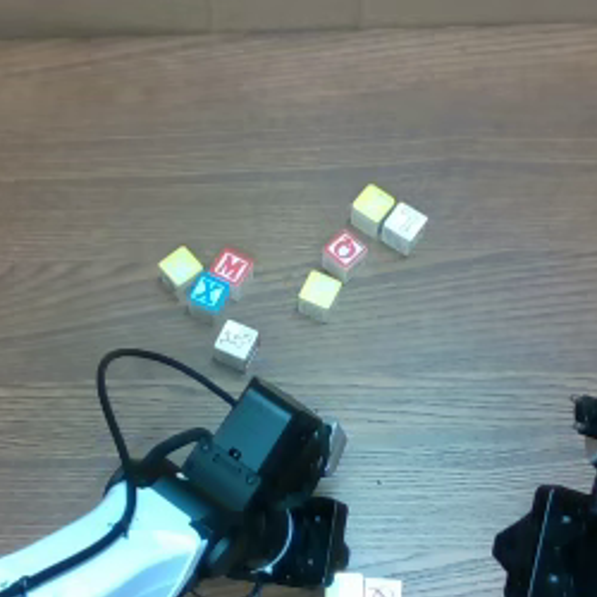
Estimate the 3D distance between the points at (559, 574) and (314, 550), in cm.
24.0
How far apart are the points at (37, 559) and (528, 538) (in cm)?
29.9
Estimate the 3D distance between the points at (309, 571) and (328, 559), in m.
0.017
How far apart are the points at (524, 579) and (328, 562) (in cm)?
22.0
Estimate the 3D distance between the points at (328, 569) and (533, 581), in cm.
22.6
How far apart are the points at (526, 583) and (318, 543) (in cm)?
23.2
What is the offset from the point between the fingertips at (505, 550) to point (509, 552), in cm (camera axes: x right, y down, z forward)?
-0.1, -0.1, -1.5
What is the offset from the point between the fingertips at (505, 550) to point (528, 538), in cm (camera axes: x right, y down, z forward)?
0.7, -1.1, -2.9
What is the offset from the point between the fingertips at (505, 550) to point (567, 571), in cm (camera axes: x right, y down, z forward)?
0.8, -0.2, -10.3
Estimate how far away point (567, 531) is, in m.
0.580
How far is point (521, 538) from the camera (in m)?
0.654
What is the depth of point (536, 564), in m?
0.571
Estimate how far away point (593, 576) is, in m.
0.565
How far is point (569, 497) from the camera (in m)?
0.581
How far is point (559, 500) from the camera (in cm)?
57.9
